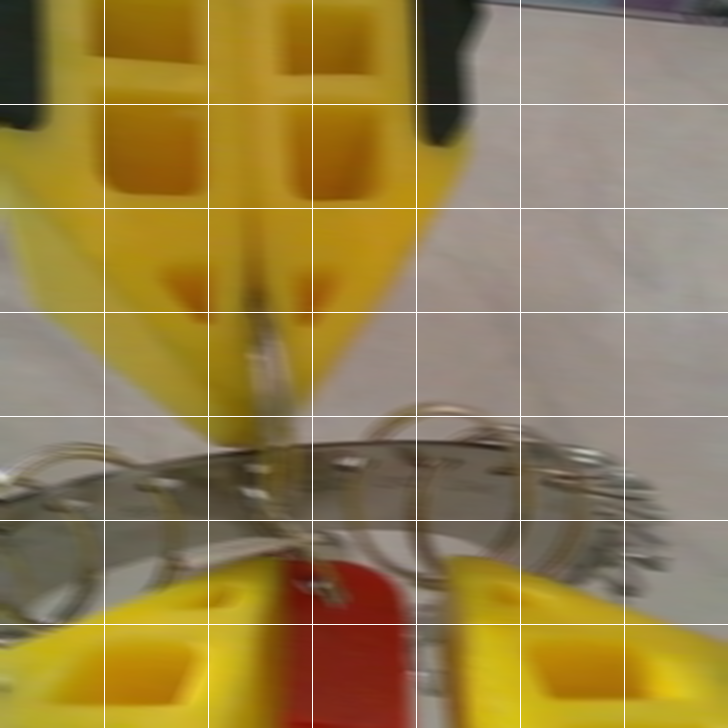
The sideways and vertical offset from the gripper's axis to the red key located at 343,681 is 0.003m to the left and 0.008m down.
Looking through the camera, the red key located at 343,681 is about 0.091m away.
